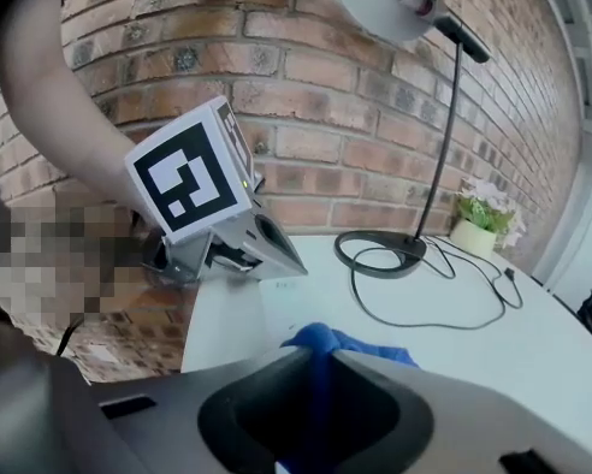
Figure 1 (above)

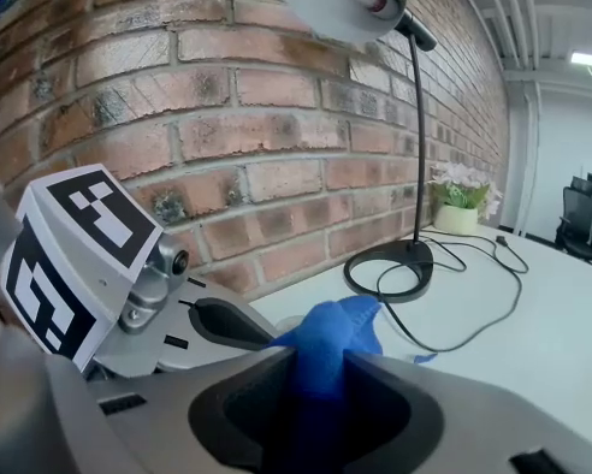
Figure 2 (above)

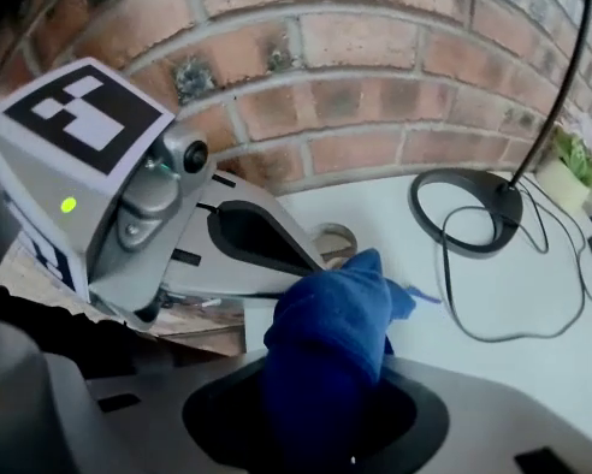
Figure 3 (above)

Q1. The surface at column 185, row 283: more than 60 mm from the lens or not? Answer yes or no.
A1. Yes.

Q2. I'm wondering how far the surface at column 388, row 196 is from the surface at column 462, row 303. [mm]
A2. About 152 mm.

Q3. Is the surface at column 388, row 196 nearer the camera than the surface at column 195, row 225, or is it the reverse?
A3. The surface at column 195, row 225.

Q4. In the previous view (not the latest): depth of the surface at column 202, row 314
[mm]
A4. About 125 mm.

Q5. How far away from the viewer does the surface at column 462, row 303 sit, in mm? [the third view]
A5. About 121 mm.

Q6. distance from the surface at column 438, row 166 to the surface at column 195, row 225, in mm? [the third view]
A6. About 318 mm.

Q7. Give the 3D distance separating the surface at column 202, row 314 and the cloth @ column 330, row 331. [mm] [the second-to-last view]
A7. About 97 mm.

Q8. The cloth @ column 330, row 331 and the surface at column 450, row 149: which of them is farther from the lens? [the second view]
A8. The surface at column 450, row 149.

